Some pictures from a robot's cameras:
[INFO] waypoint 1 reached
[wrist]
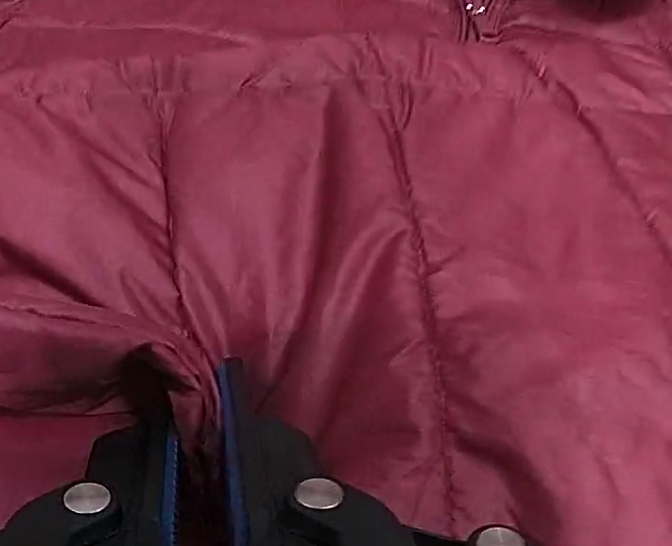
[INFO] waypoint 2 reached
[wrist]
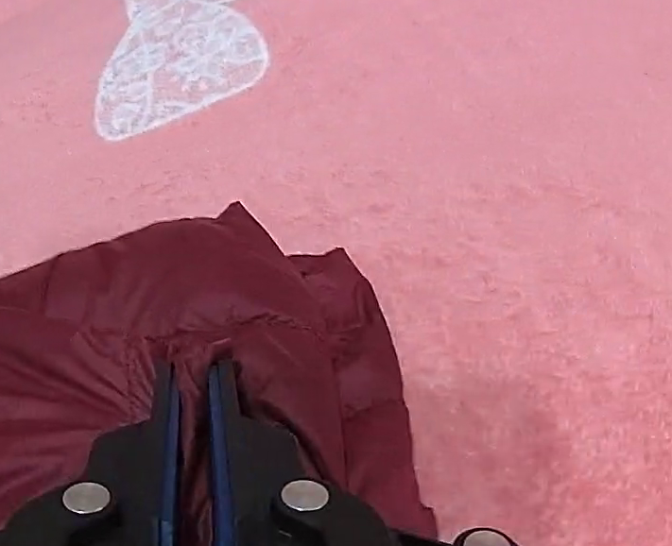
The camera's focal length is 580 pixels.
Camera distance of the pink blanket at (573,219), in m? 0.211
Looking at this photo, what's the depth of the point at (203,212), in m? 0.254
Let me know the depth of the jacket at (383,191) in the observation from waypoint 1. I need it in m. 0.141
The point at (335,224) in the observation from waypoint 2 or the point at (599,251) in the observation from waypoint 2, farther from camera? point at (335,224) in the observation from waypoint 2
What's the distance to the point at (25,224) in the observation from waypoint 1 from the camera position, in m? 0.133
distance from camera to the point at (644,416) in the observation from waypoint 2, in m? 0.165
